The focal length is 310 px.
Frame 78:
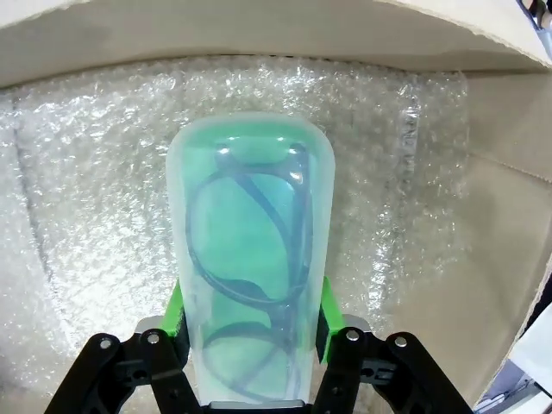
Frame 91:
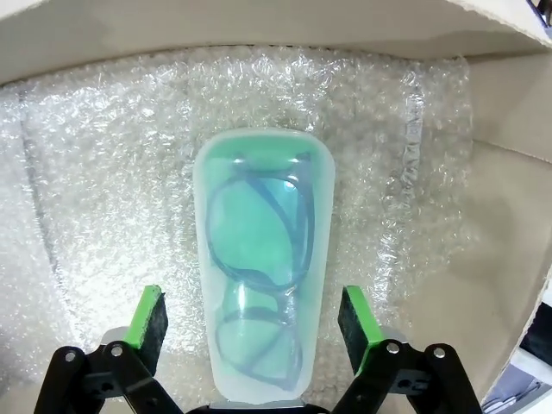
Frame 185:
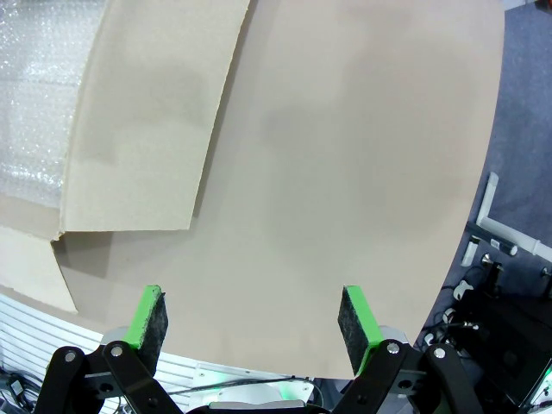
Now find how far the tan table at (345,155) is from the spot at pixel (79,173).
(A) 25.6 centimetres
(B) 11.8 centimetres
A

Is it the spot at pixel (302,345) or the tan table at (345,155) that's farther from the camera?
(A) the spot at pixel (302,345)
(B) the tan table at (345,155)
A

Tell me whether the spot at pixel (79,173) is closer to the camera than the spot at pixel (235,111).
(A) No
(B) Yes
B

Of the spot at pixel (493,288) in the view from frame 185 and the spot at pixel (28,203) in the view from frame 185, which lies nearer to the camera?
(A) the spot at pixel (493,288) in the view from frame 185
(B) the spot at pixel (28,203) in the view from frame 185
B

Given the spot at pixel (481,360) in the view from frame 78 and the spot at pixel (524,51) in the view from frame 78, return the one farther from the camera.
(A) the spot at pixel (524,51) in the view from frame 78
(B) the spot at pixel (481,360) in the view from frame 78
B

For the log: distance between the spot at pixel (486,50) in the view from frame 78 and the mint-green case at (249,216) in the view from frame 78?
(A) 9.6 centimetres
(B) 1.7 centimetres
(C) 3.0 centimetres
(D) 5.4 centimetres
A

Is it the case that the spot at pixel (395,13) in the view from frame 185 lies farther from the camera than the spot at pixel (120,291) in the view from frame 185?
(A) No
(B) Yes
A

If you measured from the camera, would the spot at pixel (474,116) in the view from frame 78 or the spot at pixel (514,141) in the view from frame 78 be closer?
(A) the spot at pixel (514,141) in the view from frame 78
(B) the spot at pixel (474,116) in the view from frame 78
A

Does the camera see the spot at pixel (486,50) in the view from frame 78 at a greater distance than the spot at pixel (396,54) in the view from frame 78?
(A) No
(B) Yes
A

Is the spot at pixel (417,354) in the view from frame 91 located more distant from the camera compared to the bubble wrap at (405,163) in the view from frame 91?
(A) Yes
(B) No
B

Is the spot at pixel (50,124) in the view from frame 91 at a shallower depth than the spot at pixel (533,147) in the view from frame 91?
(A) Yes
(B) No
B

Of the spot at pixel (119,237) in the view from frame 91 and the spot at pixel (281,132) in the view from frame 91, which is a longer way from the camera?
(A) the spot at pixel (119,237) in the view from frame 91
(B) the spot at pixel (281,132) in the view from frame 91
A

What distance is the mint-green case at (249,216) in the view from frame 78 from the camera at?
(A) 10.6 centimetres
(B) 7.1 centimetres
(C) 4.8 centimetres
A

